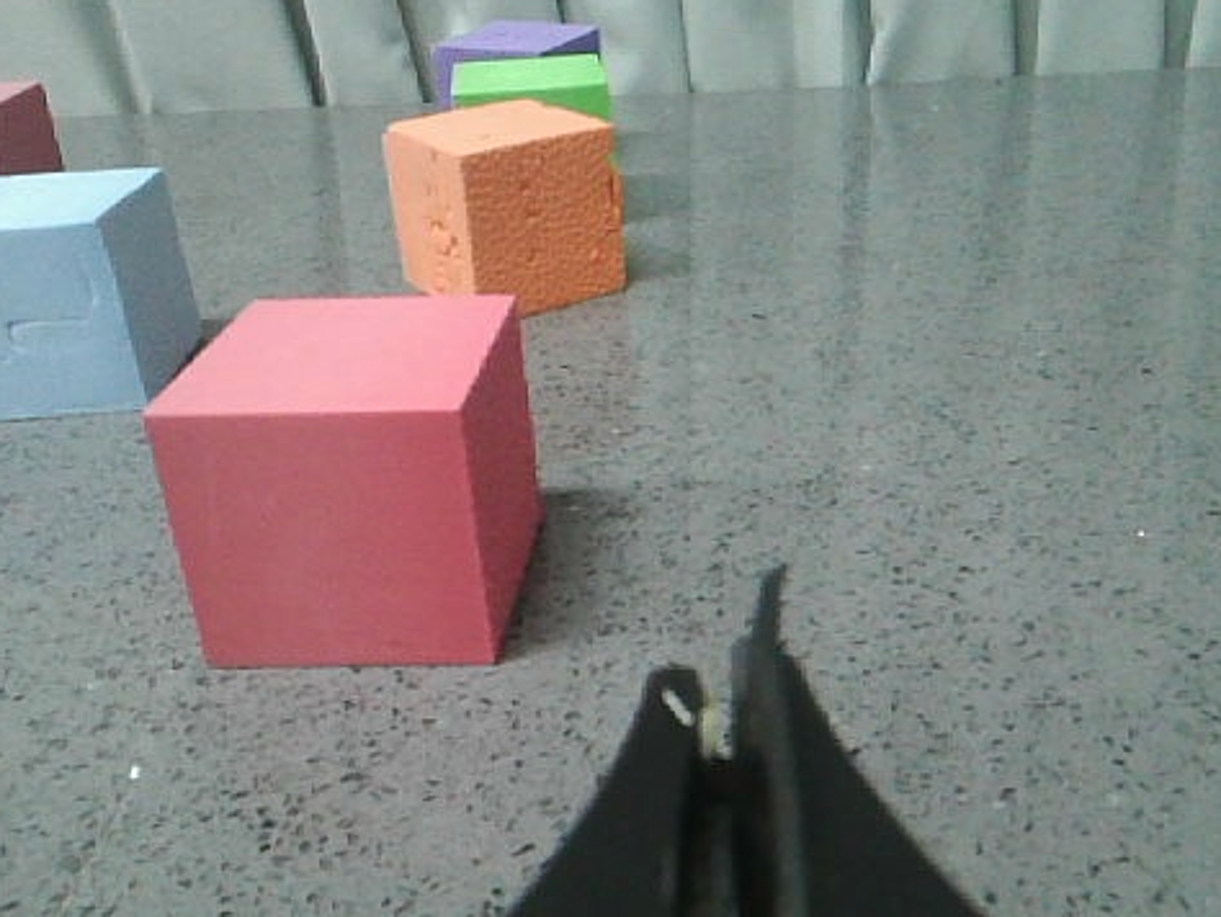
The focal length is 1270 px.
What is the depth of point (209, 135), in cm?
70.7
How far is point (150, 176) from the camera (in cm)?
40.7
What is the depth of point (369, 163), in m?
0.64
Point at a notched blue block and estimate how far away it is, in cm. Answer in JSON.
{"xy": [42, 292], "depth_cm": 37.2}
